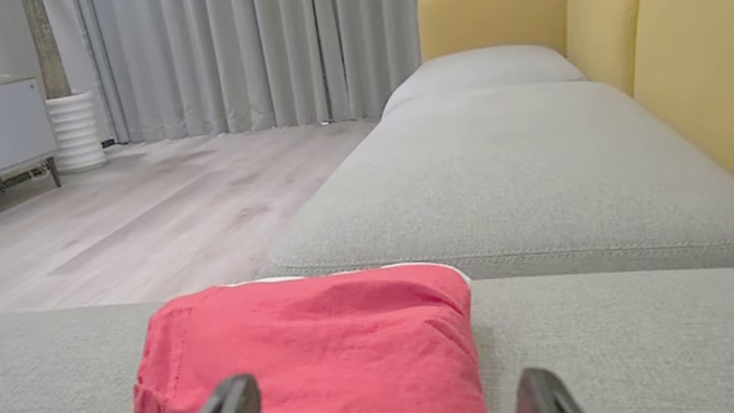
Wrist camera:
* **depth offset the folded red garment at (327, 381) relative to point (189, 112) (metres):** -3.78
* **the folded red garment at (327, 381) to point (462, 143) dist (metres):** 0.75
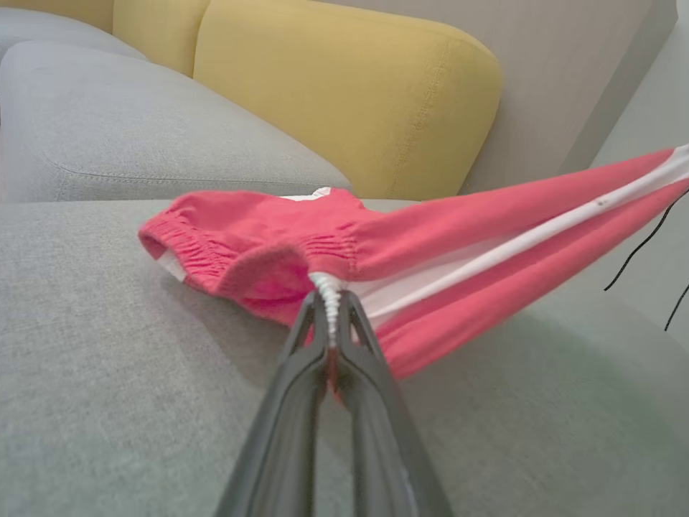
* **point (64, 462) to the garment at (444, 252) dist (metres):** 0.16
